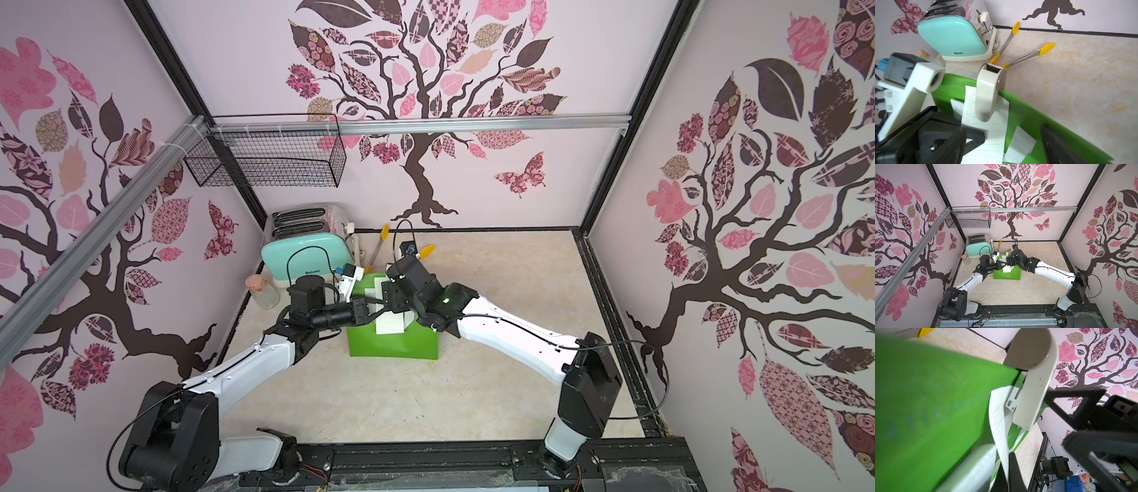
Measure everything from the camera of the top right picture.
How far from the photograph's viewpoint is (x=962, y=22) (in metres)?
0.291

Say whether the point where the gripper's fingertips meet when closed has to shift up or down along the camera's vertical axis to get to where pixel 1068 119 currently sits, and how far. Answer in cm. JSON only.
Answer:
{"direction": "down", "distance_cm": 6.3}

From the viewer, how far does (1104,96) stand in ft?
0.946

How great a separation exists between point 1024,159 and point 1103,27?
568mm

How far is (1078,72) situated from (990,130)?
0.366m

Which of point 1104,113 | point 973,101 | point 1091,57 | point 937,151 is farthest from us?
point 1091,57

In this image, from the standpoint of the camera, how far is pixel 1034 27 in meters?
0.488

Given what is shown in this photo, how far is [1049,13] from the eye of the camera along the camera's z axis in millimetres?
418

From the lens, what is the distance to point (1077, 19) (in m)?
0.403

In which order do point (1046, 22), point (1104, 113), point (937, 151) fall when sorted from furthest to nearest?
1. point (1046, 22)
2. point (1104, 113)
3. point (937, 151)

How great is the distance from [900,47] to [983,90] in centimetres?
56.2

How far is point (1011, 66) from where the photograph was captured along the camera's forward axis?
1.320 feet

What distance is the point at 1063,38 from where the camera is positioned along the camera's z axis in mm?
407

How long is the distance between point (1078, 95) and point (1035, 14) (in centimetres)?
37.8

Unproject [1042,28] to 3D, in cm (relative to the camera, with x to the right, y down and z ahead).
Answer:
(20.6, -24.7, 47.9)

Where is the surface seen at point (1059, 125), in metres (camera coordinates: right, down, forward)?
(0.057, 0.043, 0.092)

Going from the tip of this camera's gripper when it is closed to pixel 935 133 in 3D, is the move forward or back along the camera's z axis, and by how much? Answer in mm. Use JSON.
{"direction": "forward", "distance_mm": 19}

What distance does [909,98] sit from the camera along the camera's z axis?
4.19 inches

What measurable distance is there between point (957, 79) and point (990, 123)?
0.266ft

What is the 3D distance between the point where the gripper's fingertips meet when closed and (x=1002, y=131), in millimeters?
45

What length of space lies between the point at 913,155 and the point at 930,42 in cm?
40.7

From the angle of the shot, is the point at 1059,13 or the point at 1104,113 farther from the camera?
the point at 1059,13

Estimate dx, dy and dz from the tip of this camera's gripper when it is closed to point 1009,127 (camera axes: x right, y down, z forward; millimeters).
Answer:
(9, 13, 34)

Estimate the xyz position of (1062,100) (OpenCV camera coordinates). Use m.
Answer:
(0.198, 0.064, 0.308)

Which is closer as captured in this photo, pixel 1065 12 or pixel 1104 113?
pixel 1104 113

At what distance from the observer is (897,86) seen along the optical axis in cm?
10.2
